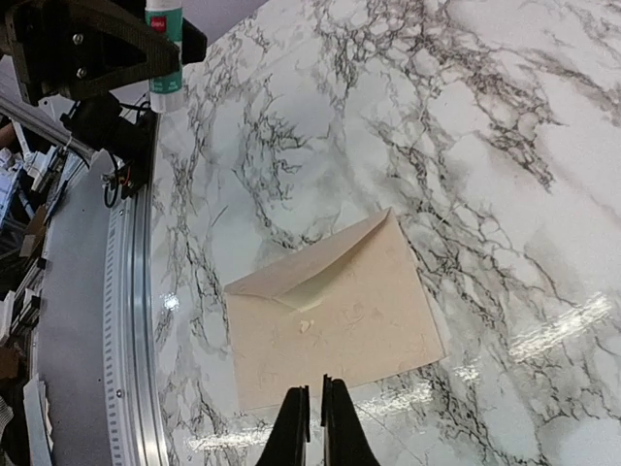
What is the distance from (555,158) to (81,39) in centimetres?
29.8

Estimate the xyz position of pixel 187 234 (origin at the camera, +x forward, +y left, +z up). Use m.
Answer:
(0.356, 0.127, -0.004)

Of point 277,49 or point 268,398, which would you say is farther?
point 277,49

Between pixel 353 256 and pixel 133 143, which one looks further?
pixel 133 143

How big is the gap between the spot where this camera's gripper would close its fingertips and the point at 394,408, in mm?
119

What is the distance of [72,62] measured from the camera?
140 mm

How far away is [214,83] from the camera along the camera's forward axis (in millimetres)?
467

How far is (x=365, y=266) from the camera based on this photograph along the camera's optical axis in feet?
0.753

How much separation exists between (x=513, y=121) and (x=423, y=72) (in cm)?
9.9

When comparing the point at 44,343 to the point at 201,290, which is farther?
the point at 44,343

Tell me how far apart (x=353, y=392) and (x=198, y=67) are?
0.571 meters

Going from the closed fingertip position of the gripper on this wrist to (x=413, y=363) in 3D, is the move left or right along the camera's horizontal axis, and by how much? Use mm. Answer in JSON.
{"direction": "right", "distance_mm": 67}

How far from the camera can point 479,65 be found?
235 millimetres

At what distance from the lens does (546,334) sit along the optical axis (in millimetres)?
150

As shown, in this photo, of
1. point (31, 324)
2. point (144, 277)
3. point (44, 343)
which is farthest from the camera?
point (31, 324)

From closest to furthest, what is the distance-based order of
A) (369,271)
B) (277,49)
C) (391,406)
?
(391,406) < (369,271) < (277,49)

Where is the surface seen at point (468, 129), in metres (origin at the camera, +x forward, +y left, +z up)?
(0.223, -0.124, 0.076)

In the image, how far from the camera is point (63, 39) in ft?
0.414

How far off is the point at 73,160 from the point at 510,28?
109.3cm

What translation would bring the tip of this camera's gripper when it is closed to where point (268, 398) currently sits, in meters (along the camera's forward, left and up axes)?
(0.136, 0.027, -0.074)

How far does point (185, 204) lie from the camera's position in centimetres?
38.0

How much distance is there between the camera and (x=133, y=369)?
1.082 feet

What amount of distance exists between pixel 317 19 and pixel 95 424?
2.054 feet

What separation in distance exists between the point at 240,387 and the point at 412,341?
0.142m

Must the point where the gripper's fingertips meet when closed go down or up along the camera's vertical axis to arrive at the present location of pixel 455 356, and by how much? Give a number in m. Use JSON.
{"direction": "down", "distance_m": 0.023}

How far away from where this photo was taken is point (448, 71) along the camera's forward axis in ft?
0.821

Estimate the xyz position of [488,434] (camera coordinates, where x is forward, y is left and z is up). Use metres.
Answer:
(0.146, -0.106, -0.116)
